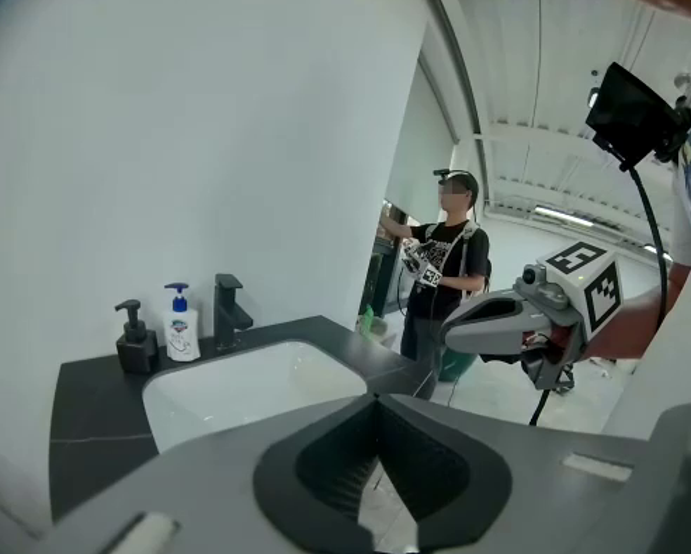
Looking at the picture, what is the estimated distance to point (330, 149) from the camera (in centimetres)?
66.7

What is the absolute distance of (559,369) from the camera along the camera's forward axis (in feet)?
0.455

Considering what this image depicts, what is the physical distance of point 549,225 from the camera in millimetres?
2936

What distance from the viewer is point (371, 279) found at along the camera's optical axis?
171.9 centimetres

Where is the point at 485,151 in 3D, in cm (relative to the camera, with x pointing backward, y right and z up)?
(-213.2, 169.1, 164.2)

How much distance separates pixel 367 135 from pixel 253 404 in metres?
0.975

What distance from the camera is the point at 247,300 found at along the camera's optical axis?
589 mm

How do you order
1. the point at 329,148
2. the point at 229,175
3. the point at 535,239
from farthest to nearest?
the point at 535,239, the point at 329,148, the point at 229,175

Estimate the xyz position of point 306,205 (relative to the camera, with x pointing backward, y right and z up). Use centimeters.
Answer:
(-66.6, -12.5, 22.5)

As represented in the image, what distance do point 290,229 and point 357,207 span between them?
1.089 feet

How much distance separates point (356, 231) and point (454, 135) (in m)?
2.080

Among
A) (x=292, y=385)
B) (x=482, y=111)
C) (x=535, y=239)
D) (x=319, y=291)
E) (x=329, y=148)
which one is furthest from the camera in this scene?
(x=535, y=239)

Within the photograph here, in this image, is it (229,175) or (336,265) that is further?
(336,265)

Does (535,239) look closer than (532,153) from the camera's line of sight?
No

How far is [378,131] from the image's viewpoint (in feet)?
2.651

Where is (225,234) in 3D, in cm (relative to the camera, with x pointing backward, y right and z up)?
(-49.8, -29.5, 10.7)

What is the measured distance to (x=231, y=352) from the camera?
476 millimetres

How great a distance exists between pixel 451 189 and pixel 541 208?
3.413 m

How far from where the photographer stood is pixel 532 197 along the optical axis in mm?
2674

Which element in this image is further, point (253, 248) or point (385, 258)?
point (385, 258)

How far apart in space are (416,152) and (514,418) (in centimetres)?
232.7

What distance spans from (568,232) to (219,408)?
5196mm

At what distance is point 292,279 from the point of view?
699 millimetres
